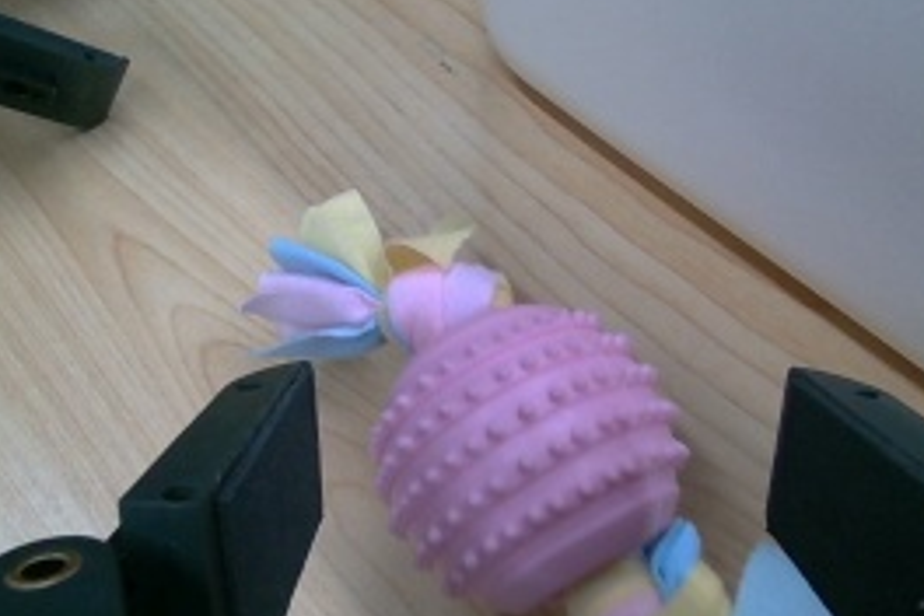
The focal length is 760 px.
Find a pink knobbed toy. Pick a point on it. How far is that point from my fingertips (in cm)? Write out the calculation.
Where the fingertips would meet: pixel (545, 436), depth ≈ 11.2 cm
Pink knobbed toy: pixel (530, 453), depth ≈ 11.7 cm
Forward = object depth − fingertip depth = 11.7 − 11.2 = 0.5 cm
Right of the fingertips ≈ -0.2 cm
Down from the fingertips ≈ 0.3 cm
Straight-line distance = √(forward² + right² + down²) = √(0.5² + (-0.2)² + 0.3²) = 0.6 cm
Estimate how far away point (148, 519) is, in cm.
6.8
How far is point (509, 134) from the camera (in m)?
0.219
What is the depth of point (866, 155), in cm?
14.5
